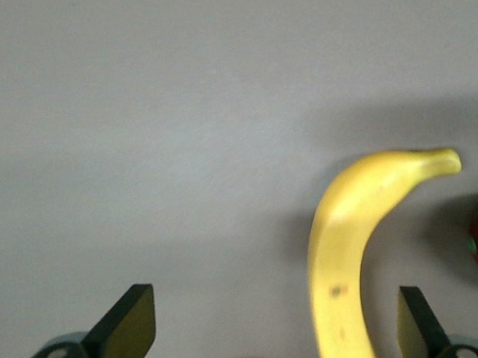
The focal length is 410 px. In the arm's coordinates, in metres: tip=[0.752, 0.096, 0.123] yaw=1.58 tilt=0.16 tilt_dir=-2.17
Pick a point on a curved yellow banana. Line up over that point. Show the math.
Curved yellow banana: pixel (363, 194)
Where the gripper would land: (306, 250)
Offset right in the image ≈ 0.036 m
Offset up in the image ≈ 0.036 m
Image right, in the arm's axes = (cos(yaw), sin(yaw)) = (cos(1.58), sin(1.58)) = (-0.009, 1.000)
Image up, in the arm's axes = (-sin(yaw), cos(yaw)) = (-1.000, -0.009)
Move = offset right × image right + offset up × image up = 0.036 × (-0.009, 1.000) + 0.036 × (-1.000, -0.009) = (-0.036, 0.036) m
Goal = tip + move = (0.752, 0.096) + (-0.036, 0.036) = (0.716, 0.132) m
Length of the move = √((-0.036)² + 0.036²) = 0.051 m
Lined up already (within 0.02 m)? 0.051 ≥ 0.02, so no
